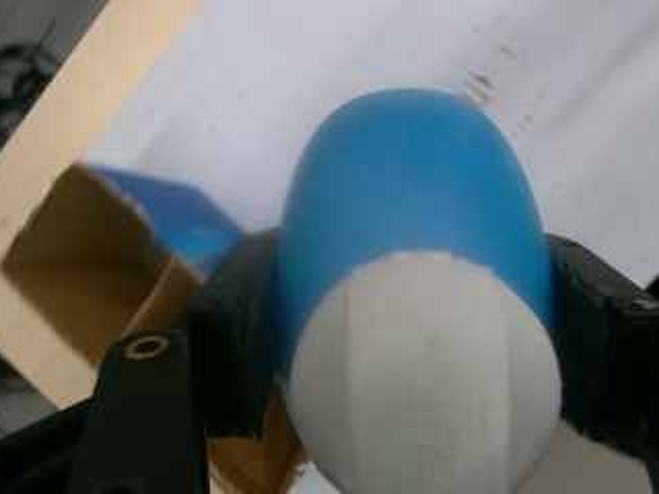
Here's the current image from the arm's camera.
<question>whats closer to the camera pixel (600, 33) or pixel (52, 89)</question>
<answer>Between pixel (600, 33) and pixel (52, 89), the one more in the foreground is pixel (600, 33).</answer>
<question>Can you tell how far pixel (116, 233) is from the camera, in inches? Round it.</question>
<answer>The distance between the lens and pixel (116, 233) is 16 inches.</answer>
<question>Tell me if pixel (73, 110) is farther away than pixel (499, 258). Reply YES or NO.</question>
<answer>YES.</answer>
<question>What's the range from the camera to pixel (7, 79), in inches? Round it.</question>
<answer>The estimated depth of pixel (7, 79) from the camera is 50 inches.</answer>
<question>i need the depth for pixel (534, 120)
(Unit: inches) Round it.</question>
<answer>From where the picture was taken, pixel (534, 120) is about 16 inches away.</answer>
